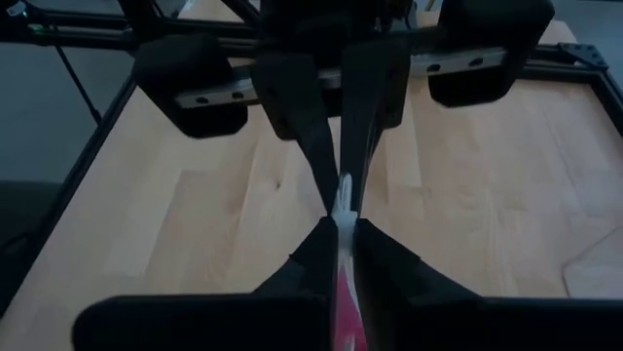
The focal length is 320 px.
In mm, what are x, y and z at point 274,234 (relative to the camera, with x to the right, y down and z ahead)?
(-44, 64, 354)

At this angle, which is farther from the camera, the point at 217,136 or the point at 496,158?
the point at 496,158

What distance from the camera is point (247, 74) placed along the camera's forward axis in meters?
0.166

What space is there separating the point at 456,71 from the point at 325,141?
0.318ft

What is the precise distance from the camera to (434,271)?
2.70 inches

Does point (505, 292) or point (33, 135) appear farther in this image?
point (33, 135)

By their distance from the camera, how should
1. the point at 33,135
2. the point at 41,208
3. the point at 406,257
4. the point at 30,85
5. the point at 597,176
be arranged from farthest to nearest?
the point at 30,85
the point at 33,135
the point at 597,176
the point at 41,208
the point at 406,257

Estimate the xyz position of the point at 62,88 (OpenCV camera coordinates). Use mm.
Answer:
(-1239, -435, 1536)

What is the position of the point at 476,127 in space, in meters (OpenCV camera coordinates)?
(0.233, -0.071, 0.453)

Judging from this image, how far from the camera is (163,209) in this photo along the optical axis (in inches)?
14.53

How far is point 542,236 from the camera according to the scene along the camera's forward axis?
1.181 feet

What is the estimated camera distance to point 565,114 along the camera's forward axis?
47.1 centimetres

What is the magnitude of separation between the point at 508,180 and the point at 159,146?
0.459 meters

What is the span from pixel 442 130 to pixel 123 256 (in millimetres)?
431

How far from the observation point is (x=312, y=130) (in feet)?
0.444

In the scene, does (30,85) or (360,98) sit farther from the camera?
(30,85)

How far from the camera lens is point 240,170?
1.317 feet

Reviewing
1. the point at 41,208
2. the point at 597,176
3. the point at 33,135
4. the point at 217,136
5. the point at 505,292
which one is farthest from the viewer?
the point at 33,135

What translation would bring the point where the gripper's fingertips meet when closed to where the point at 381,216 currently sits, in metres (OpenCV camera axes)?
(0.067, 0.028, 0.261)

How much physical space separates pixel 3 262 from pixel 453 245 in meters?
0.466

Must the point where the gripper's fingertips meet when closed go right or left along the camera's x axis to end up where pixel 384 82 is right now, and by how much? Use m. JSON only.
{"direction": "right", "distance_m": 0.020}

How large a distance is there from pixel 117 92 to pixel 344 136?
46.7 cm

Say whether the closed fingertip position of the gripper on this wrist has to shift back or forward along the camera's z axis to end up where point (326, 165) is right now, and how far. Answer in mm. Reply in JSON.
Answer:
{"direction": "forward", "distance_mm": 21}

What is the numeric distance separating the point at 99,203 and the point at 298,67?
0.348m

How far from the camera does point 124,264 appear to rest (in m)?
0.331

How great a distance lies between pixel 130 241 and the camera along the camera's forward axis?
34.6cm

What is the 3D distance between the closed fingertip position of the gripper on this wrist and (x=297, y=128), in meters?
0.051
